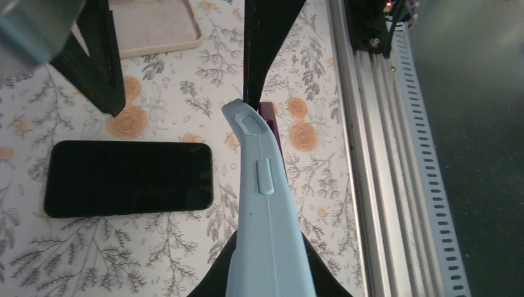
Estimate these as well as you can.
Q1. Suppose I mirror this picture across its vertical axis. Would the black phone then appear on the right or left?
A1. Right.

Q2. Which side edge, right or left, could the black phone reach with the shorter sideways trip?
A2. Left.

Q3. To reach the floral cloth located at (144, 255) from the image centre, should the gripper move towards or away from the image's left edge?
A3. Towards.

